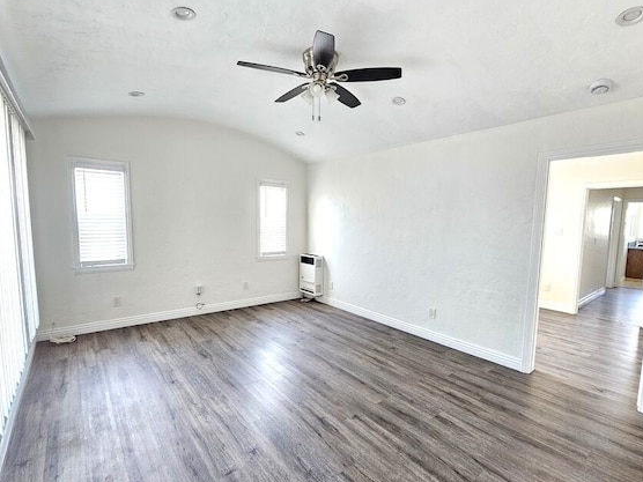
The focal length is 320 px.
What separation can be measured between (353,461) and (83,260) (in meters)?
4.18

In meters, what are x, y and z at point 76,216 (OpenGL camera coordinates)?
(-3.11, 0.30, -4.27)

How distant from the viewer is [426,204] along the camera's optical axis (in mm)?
4202

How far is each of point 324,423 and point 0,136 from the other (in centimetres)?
334

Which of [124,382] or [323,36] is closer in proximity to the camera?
[323,36]

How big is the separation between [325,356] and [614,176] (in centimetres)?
515

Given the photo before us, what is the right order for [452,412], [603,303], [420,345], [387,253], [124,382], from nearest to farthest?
[452,412] < [124,382] < [420,345] < [387,253] < [603,303]

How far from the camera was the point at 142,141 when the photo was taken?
4656 mm

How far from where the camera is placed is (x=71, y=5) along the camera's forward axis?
2246 mm

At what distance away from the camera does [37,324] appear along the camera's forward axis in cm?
372

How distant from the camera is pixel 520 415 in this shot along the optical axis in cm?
251

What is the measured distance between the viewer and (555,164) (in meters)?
5.38

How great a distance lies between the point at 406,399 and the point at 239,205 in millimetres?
3986

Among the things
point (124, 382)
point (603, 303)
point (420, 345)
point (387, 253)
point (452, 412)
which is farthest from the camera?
point (603, 303)

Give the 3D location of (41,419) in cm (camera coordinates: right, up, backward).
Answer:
(-216, -138, -252)

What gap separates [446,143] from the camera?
394 cm

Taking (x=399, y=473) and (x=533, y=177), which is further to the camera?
(x=533, y=177)

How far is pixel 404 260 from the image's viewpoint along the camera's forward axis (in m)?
4.49

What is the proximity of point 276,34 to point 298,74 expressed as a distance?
529 millimetres

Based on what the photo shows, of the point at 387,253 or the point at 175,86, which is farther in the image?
the point at 387,253

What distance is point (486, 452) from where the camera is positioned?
210 centimetres

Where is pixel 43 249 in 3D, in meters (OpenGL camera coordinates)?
(-3.38, -0.11, -4.08)

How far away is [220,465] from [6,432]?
150 cm
